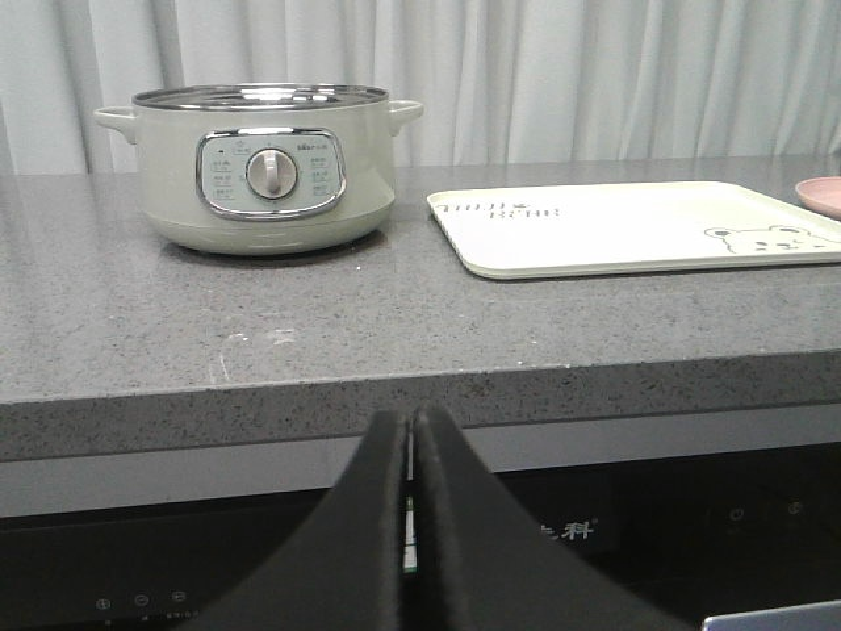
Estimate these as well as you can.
Is the pot within a radius of 1000mm around the gripper fingertips? Return a boolean.
=> true
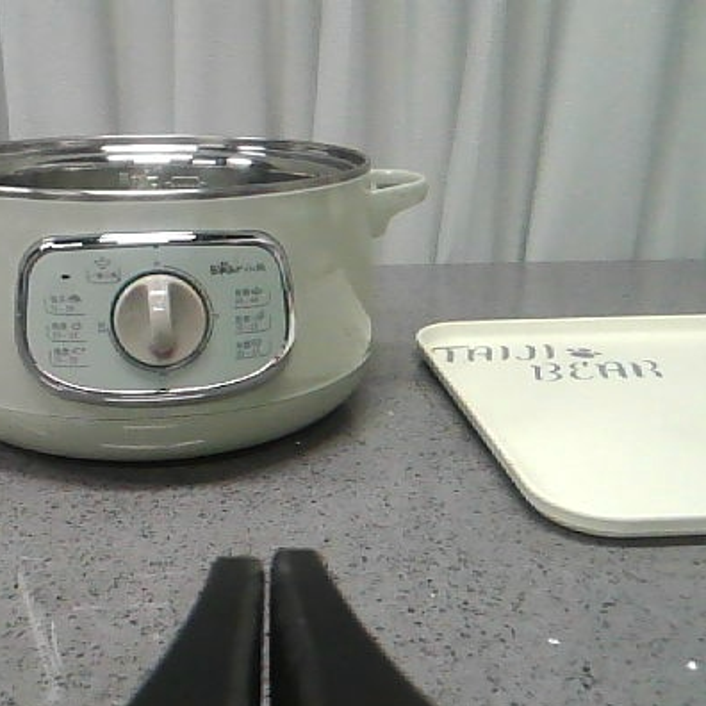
Is the pot within a radius of 130mm around the gripper fingertips? Return a boolean.
=> false
